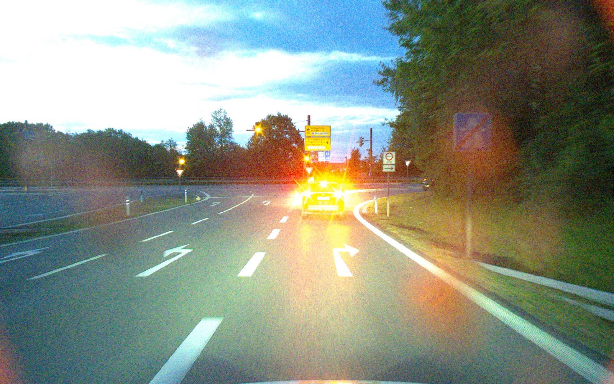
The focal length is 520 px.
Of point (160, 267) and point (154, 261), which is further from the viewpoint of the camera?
point (154, 261)

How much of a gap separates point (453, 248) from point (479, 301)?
7168 millimetres

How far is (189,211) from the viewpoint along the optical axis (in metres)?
30.8

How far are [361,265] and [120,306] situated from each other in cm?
497

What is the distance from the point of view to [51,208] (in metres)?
32.6

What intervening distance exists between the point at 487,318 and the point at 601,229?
19.3 ft

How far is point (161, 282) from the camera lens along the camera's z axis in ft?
28.4

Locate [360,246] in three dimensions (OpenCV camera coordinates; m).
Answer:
(1.28, 1.44, 13.50)

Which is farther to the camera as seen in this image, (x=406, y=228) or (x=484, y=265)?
(x=406, y=228)

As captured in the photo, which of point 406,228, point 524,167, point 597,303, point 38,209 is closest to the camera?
point 597,303

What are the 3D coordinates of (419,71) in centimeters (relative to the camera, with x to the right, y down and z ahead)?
(390, -408, 1883)

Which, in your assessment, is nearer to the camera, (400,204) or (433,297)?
(433,297)

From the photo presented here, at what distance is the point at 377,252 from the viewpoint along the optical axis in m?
12.5

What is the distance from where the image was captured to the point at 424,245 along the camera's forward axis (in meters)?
14.0

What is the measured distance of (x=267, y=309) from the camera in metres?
6.84

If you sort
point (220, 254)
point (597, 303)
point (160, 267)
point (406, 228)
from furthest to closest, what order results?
point (406, 228), point (220, 254), point (160, 267), point (597, 303)

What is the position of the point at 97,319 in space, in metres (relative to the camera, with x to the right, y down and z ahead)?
(-2.58, 1.50, 6.22)

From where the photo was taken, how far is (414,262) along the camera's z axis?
10.9 meters

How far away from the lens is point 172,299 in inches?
289

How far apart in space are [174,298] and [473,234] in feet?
40.1

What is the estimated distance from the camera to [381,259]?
1127 cm

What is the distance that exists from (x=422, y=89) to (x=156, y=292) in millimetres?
14266

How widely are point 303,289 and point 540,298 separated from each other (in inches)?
138
